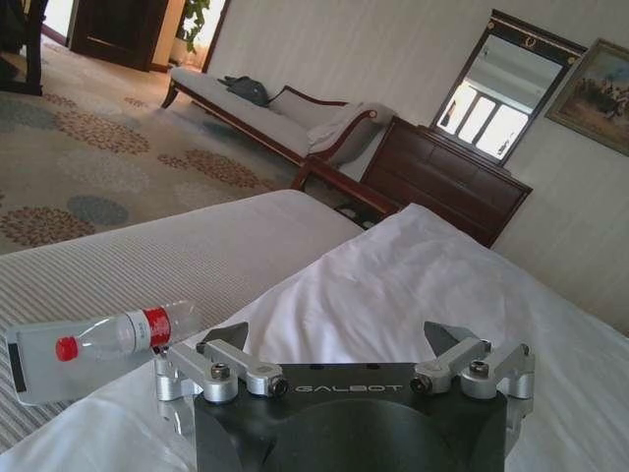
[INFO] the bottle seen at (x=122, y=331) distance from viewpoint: 0.6 meters
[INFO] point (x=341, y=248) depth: 1.0 meters
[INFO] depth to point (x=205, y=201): 2.3 meters
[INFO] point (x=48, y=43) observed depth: 3.6 meters
